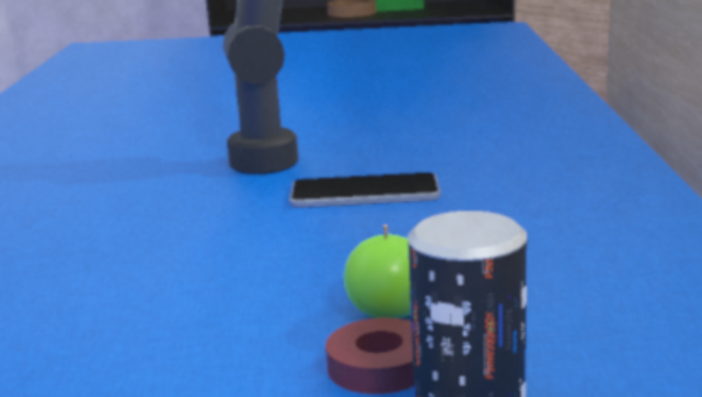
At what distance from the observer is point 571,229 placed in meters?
0.869

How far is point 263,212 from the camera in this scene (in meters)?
0.958

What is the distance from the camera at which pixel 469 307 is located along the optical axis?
526mm

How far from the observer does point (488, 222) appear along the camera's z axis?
555 mm

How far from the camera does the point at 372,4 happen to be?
7.255 feet

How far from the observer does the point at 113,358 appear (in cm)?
69.0

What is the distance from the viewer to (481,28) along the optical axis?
1.853 meters

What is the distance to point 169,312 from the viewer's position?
756mm

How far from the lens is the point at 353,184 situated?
99.5 centimetres
